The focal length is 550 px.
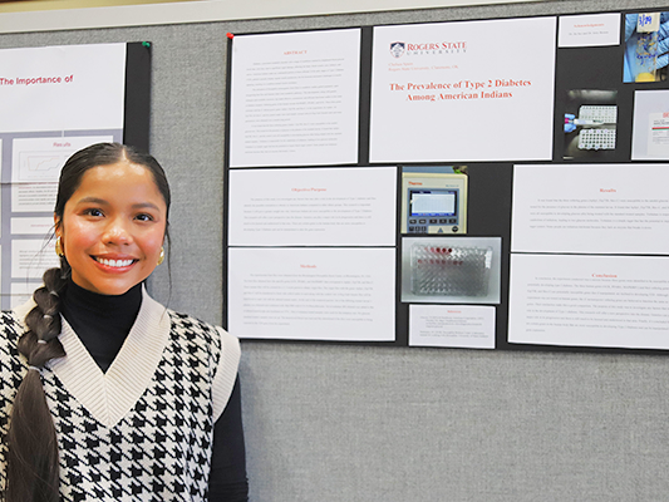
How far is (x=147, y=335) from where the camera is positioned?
0.89 meters

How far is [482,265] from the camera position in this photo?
1.07 metres

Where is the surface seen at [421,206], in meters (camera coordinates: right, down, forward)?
(0.16, -0.09, 1.07)

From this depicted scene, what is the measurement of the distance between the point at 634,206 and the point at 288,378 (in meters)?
0.72

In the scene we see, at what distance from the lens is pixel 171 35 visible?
3.63ft

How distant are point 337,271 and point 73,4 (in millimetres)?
1670

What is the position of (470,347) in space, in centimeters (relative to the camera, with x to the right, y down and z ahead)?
(25, 18, 108)

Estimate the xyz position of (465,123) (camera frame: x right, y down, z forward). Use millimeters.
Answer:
(245, -243, 1078)

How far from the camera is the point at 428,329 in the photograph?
42.5 inches

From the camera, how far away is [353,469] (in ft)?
3.54

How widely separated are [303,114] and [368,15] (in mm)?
231

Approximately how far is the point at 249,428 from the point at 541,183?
28.8 inches

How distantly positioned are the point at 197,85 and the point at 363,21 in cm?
35

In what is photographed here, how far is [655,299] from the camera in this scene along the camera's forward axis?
1.06 meters

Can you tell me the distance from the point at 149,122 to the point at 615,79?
89 centimetres

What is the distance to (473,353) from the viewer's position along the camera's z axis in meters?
1.08

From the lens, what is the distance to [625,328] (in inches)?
41.9

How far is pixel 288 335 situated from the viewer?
109 cm
